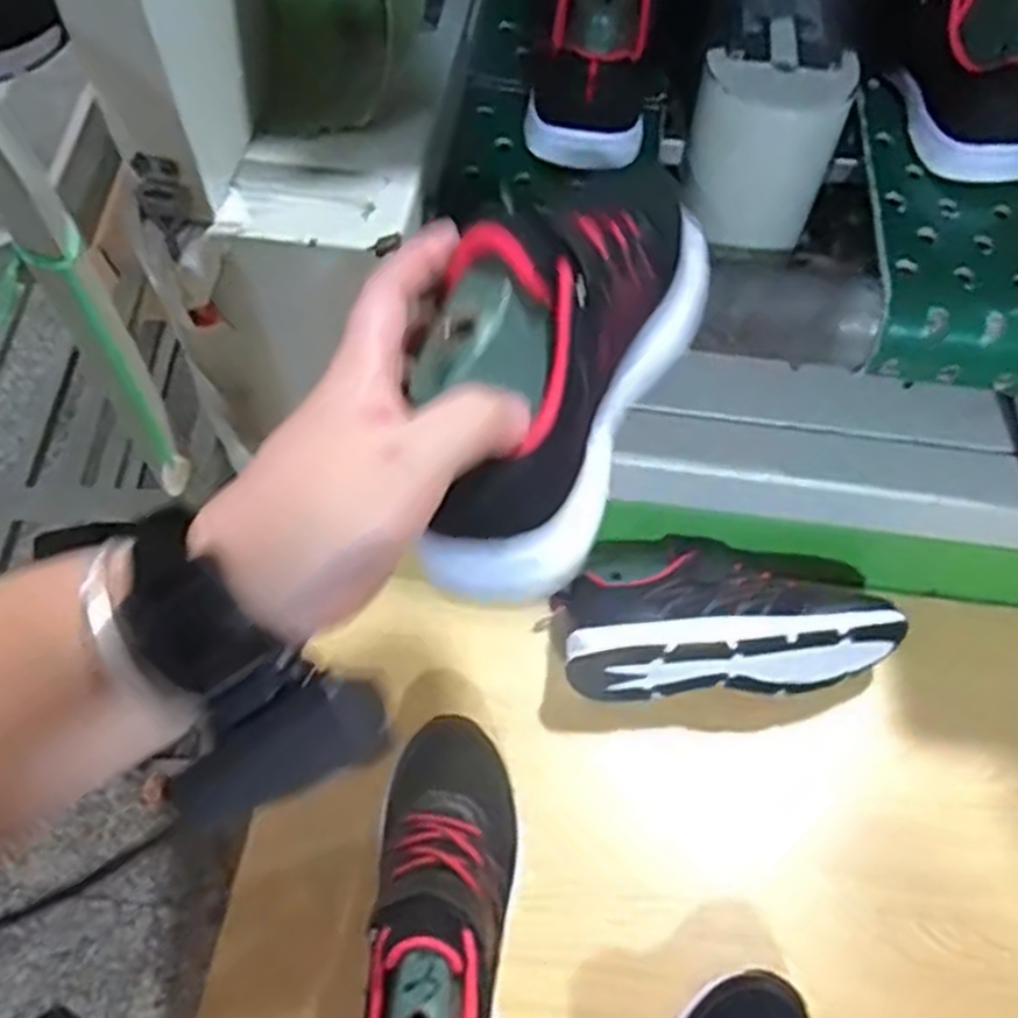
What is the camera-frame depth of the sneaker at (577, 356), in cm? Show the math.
Edges: (653, 164), (444, 591)
True size parallel to the image plane ~ 20.0 cm
Size in the image = sqrt((653 - 444)**2 + (591 - 164)**2) = 475 px
Focal length ~ 880 px
Depth = focal length * true size / size in the image = 880 * 20.0 / 475 = 37.1 cm
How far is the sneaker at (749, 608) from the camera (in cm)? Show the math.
Edges: (552, 629), (905, 615)
True size parallel to the image plane ~ 25.8 cm
Size in the image = sqrt((905 - 552)**2 + (629 - 615)**2) = 353 px
Depth = focal length * true size / size in the image = 880 * 25.8 / 353 = 64.3 cm
